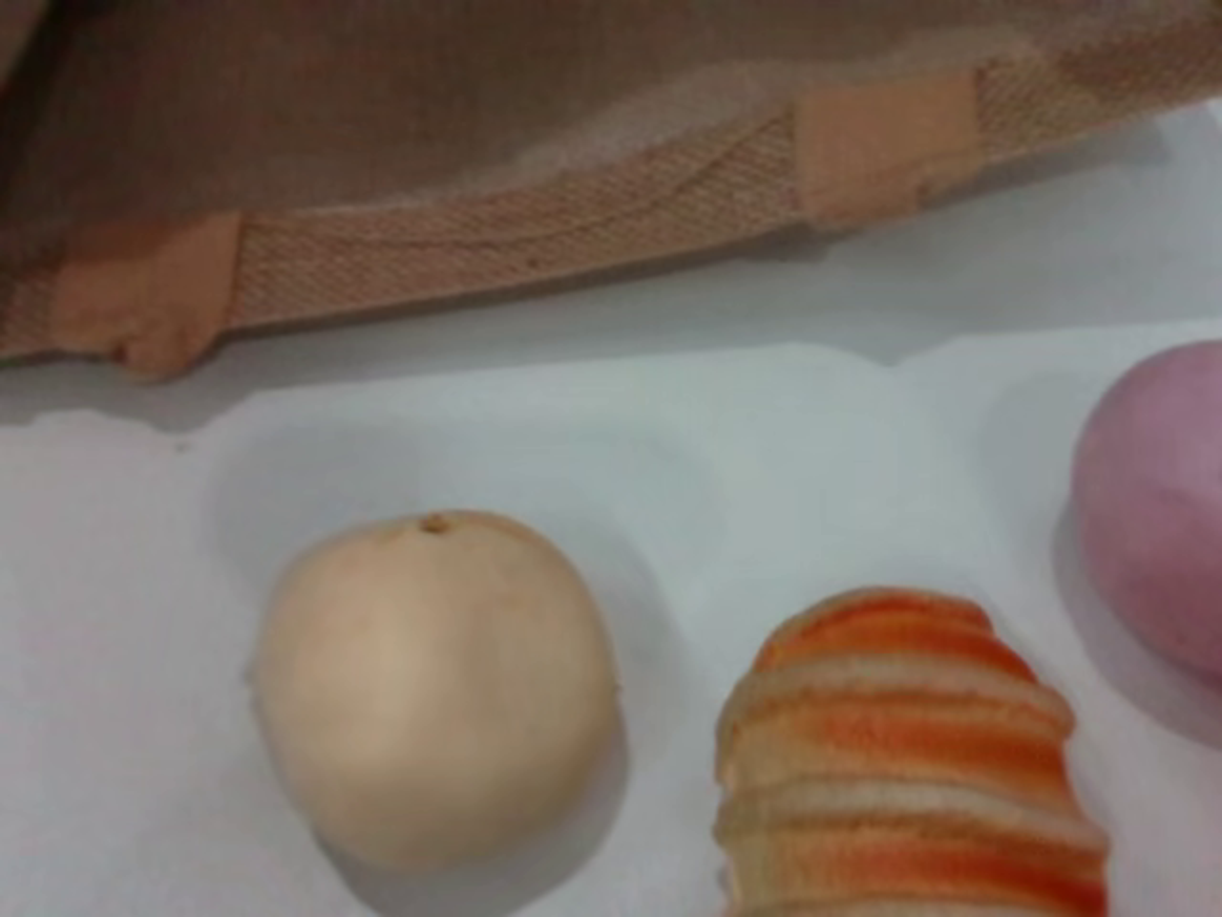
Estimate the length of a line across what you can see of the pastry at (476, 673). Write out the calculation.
Real size ≈ 6.1 cm
Edge pixels: (267, 743), (606, 630)
Size in the image = √((606 - 267)² + (743 - 630)²) = 357 px
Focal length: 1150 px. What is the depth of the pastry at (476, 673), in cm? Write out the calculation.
Distance from the camera = focal length × real size / size in the image = 1150 × 6.1 / 357 = 19.6 cm
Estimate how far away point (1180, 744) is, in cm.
23.0
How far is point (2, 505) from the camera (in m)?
0.261
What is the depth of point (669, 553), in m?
0.250
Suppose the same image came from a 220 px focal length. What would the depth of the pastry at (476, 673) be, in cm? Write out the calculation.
Distance from the camera = focal length × real size / size in the image = 220 × 6.1 / 357 = 3.8 cm
